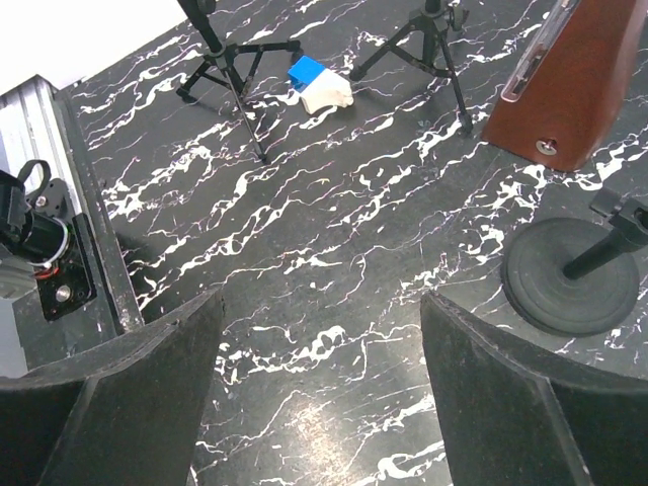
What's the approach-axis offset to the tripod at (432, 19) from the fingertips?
34.1 cm
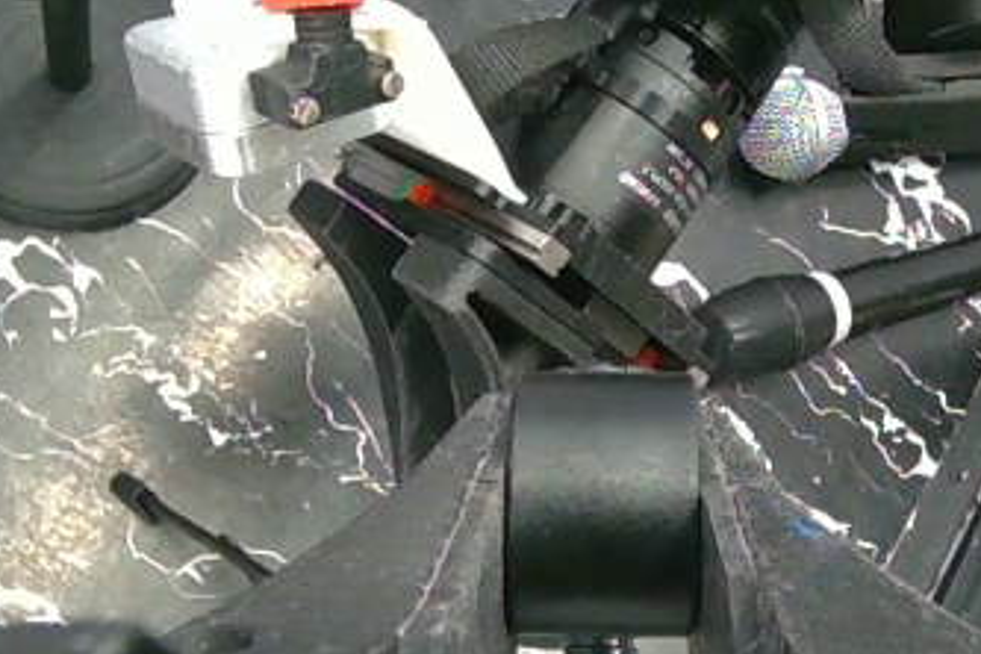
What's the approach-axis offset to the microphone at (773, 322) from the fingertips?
24.0 cm
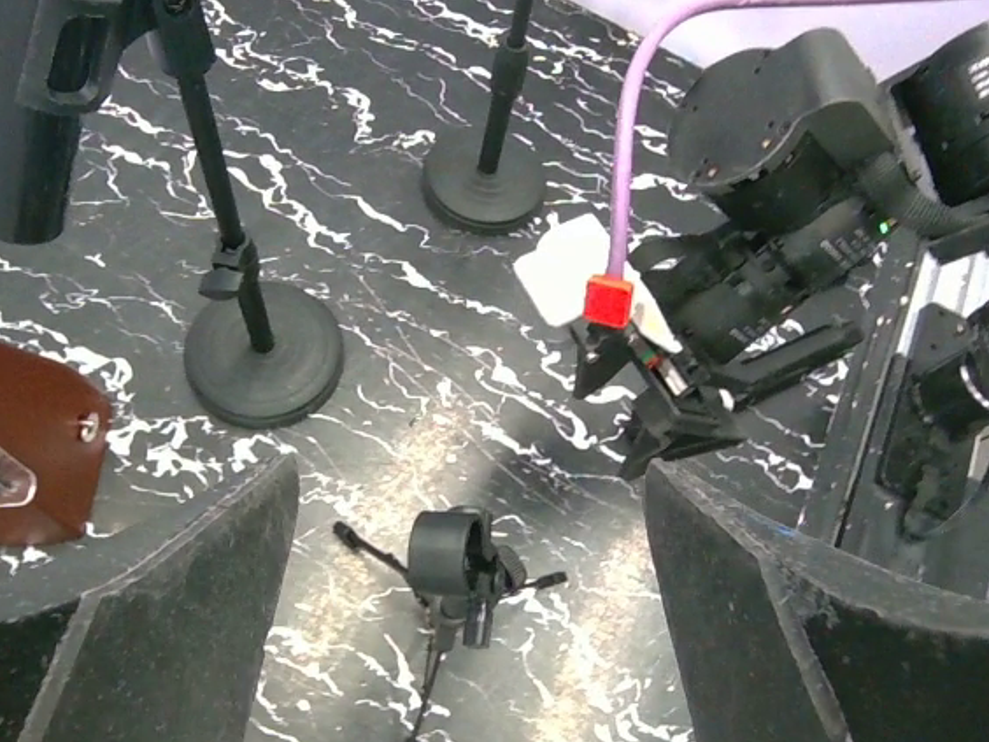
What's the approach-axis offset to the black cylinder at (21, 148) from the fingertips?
14.7 cm
